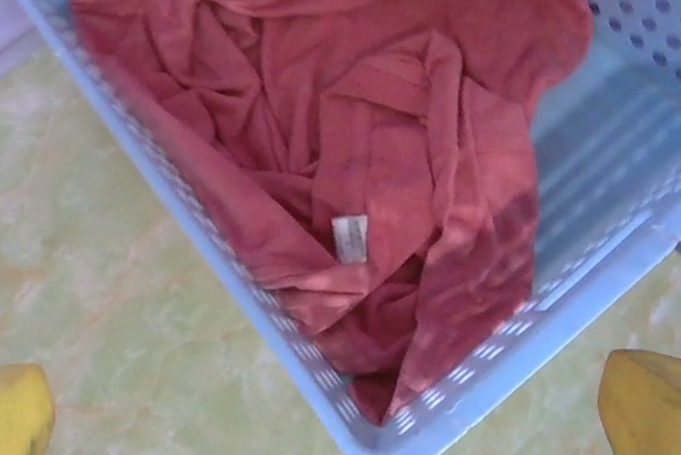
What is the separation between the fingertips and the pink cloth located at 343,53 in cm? 26.5
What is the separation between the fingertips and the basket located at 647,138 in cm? 27.5
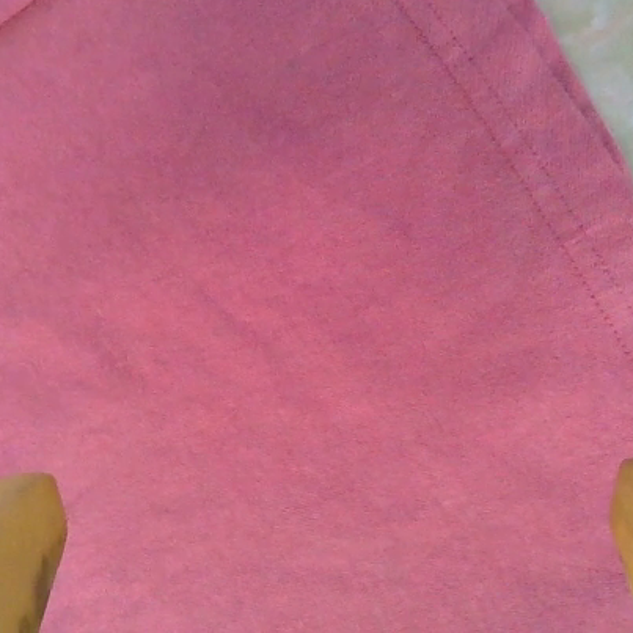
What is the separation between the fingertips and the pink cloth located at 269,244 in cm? 9.3
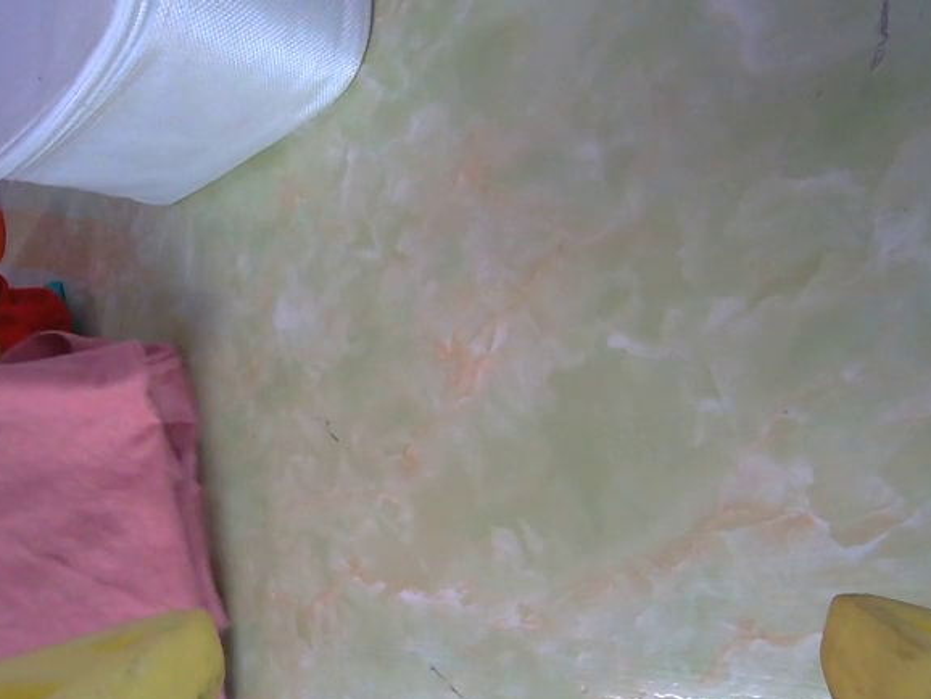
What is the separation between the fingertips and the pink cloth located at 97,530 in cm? 30.3
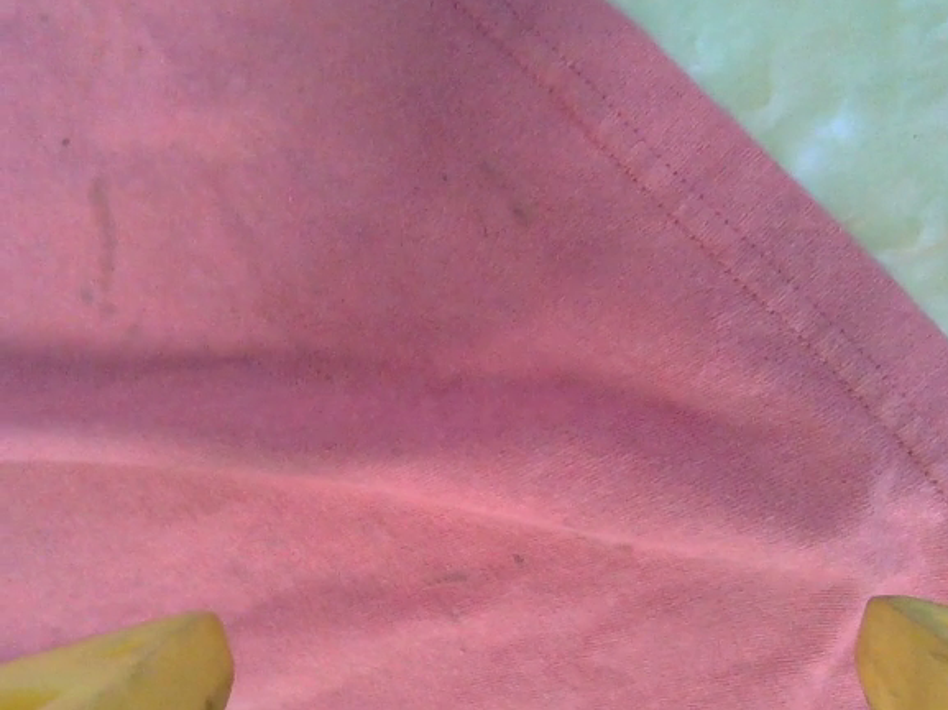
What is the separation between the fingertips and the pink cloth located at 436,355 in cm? 6.3
